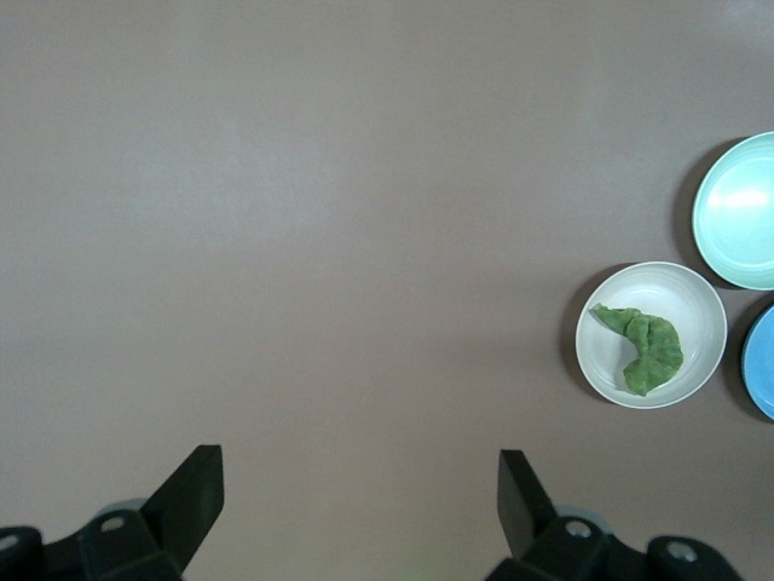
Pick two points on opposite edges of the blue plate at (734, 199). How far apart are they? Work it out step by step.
Actual span ≈ 17.0 cm
Edge pixels: (733, 147), (733, 282)
Span in pixels = 282 - 147 = 135 px
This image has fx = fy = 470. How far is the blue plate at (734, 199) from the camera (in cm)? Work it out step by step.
Depth = focal length * actual span / span in pixels = 470 * 17.0 / 135 = 59.2 cm
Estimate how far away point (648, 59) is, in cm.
58.7
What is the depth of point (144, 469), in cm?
67.4
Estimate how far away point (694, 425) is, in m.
0.65
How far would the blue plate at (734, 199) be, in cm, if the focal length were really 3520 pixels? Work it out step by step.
Depth = focal length * actual span / span in pixels = 3520 * 17.0 / 135 = 443.3 cm
